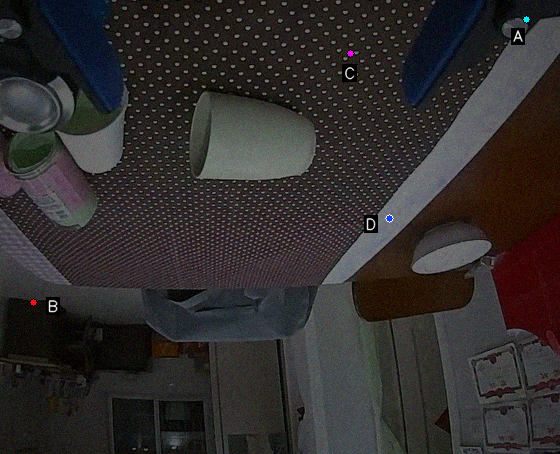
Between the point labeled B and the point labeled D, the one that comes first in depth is the point labeled D.
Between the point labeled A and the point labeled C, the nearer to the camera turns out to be the point labeled A.
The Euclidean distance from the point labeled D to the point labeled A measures 57 centimeters.
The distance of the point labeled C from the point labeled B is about 427 centimeters.
